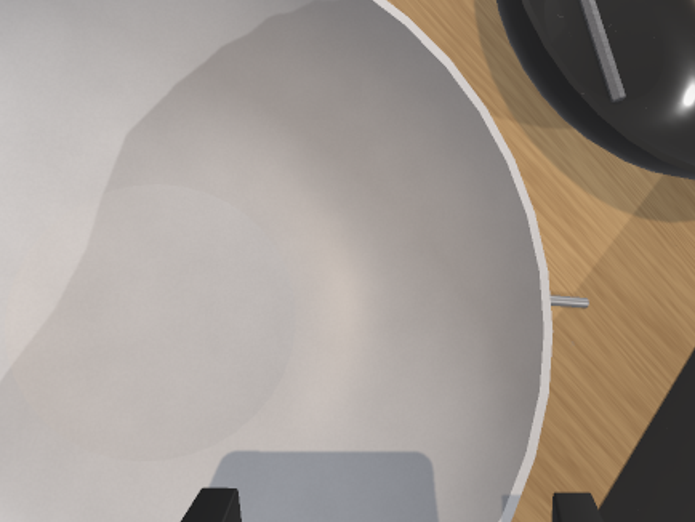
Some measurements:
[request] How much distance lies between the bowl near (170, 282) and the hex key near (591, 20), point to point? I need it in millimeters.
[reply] Just about 202 millimeters.
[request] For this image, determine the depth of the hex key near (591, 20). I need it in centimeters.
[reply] Close to 29.8 centimeters.
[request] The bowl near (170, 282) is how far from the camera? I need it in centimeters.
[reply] It's roughly 22.5 centimeters from the lens.
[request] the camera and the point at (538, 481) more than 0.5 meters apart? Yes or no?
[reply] No
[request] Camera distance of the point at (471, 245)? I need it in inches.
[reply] I'd say 8.9 inches.
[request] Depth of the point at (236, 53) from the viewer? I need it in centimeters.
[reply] Around 22.5 centimeters.
